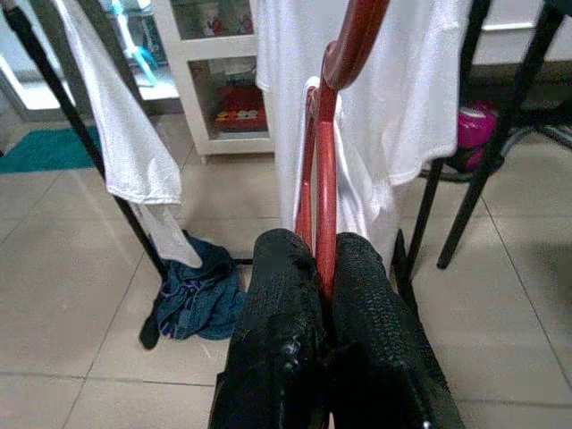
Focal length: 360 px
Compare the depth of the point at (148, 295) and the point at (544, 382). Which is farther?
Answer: It's the point at (148, 295).
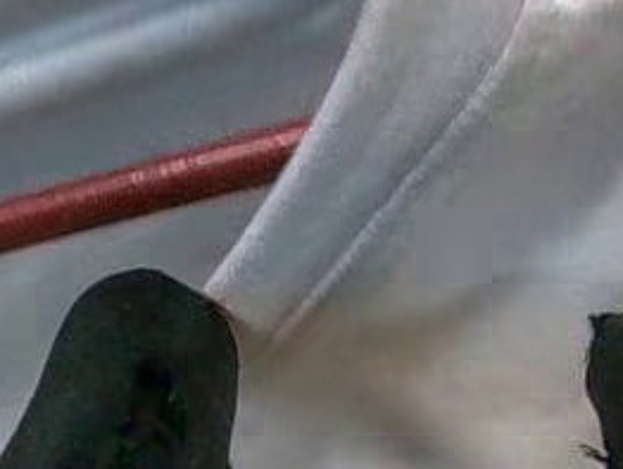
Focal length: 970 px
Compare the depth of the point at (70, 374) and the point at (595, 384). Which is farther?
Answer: It's the point at (595, 384).
